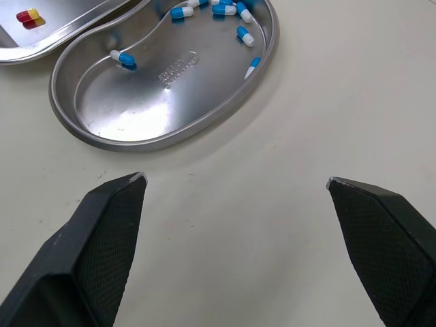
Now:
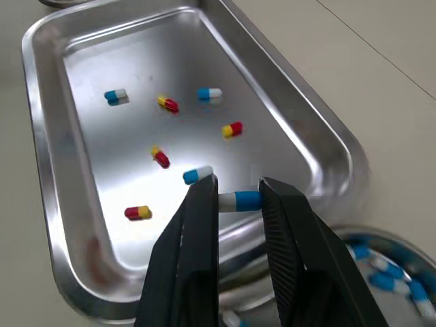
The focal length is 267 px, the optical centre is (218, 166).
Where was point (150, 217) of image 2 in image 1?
[43, 23]
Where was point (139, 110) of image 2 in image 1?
out of view
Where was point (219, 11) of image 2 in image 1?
out of view
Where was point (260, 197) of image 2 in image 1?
on the gripper
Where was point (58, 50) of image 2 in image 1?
out of view
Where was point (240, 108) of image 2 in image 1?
out of view
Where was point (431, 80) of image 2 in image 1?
out of view
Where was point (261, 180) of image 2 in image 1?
on the gripper
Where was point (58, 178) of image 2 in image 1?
out of view
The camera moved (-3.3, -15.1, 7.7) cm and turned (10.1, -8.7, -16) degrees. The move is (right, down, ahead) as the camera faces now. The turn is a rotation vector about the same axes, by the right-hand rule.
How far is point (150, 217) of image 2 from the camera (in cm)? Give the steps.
In image 1: (43, 23)
Lens distortion: small
Corrected for the turn = (43, 23) rotated by (-10.1, 8.7, 16) degrees = (139, 55)
Shift in y = 55 - 217 = -162 px
Pixels from centre = 55 - 166 = -111 px
Depth = (focal length * move down - pixels from centre * move ahead) / shift = (267 * (-15.1) - (-111) * 7.7) / (-162) = (-4031.7 - (-854.7)) / (-162) = -3177 / (-162) = 19.6 cm
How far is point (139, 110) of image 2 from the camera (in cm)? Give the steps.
In image 1: out of view, so can't triangulate
Depth by eye ~ 24.1 cm
